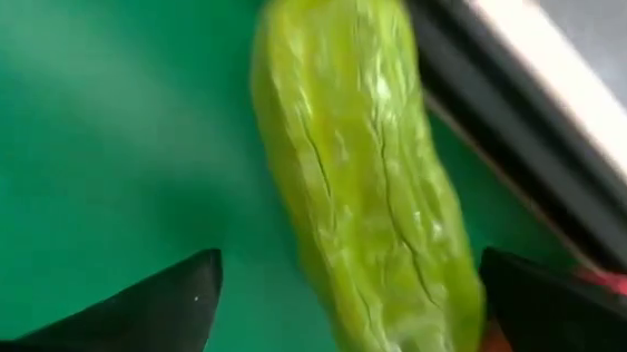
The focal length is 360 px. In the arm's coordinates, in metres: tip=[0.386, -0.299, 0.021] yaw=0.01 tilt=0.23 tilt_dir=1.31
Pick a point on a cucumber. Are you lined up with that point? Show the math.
Cucumber: pixel (368, 191)
Where the gripper would land: (360, 263)
Offset right in the picture: about -0.002 m
Offset up in the picture: about 0.024 m
Picture right, in the arm's axes = (cos(yaw), sin(yaw)) = (cos(0.01), sin(0.01)) = (1.000, 0.010)
Picture up, in the arm's axes = (-sin(yaw), cos(yaw)) = (-0.010, 1.000)
Move = offset right * picture right + offset up * picture up = -0.002 * (1.000, 0.010) + 0.024 * (-0.010, 1.000) = (-0.002, 0.024) m
Target = tip + move = (0.386, -0.299) + (-0.002, 0.024) = (0.384, -0.275) m
Length of the move = sqrt((-0.002)^2 + 0.024^2) = 0.024 m
Lined up (within 0.02 m)? 0.024 >= 0.02, so no
